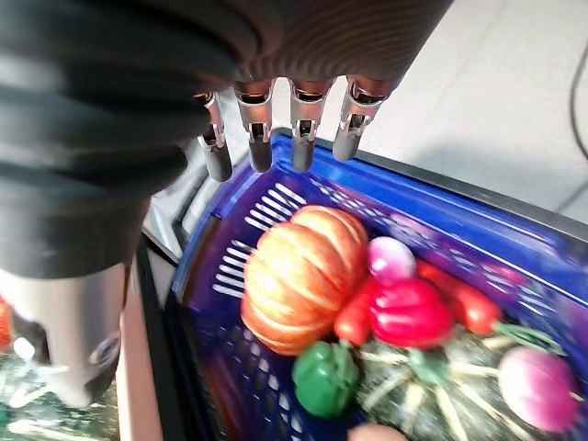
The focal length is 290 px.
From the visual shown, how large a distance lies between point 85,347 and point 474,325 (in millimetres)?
356

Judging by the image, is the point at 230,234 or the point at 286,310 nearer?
the point at 286,310

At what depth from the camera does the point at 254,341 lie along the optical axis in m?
0.409

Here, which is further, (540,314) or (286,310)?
(286,310)

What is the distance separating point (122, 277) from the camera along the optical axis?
60mm

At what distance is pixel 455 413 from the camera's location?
0.294m

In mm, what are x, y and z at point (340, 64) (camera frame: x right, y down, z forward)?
(17, -48, 83)

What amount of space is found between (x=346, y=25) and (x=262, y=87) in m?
0.057

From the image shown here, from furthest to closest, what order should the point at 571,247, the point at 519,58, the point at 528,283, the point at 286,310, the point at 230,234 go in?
the point at 519,58 → the point at 230,234 → the point at 286,310 → the point at 528,283 → the point at 571,247

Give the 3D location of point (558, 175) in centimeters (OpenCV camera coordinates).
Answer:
(47.3, -10.1, 49.5)

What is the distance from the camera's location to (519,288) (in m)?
0.232

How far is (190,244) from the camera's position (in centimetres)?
43.0

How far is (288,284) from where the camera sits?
1.111 feet

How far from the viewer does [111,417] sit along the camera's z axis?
0.789ft

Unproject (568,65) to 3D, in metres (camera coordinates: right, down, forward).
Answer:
(0.540, -0.319, 0.535)

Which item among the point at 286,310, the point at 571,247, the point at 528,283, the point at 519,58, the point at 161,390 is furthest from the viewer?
the point at 519,58

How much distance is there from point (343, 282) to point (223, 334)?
7.07 inches

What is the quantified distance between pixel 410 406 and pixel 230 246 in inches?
12.06

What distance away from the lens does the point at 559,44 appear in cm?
55.8

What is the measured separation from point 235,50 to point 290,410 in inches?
14.92

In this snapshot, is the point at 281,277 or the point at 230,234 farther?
the point at 230,234

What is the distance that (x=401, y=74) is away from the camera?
0.095 m

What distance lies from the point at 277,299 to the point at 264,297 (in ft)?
0.054
